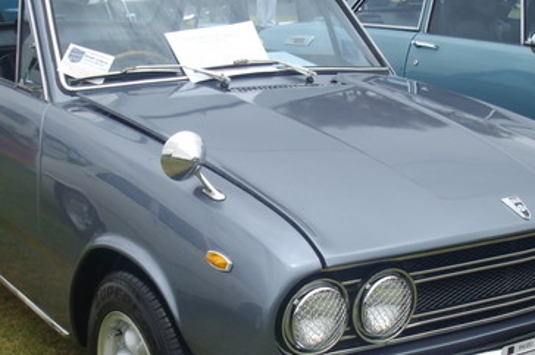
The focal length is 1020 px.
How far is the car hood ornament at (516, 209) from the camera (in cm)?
234.5
